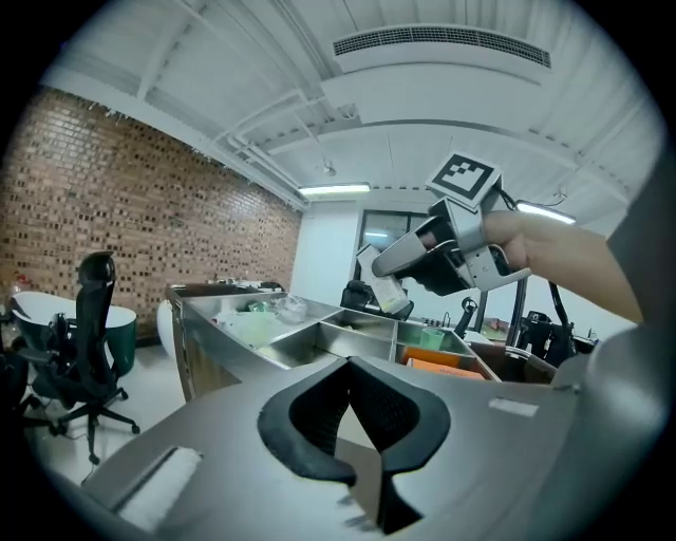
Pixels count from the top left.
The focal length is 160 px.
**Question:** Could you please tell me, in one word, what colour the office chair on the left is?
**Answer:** Black

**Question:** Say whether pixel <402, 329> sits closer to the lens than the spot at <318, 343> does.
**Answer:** nope

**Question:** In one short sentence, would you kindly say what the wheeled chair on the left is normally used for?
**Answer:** It is normally used for sitting on, such as at a desk.

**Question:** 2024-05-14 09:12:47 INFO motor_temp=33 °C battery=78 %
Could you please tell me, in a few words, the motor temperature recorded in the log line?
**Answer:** 33 °C

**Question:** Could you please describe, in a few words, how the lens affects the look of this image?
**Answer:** Wide fisheye distortion with dark corners

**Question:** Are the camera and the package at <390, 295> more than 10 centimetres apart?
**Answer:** yep

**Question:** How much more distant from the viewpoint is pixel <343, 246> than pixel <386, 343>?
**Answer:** 270.4 centimetres

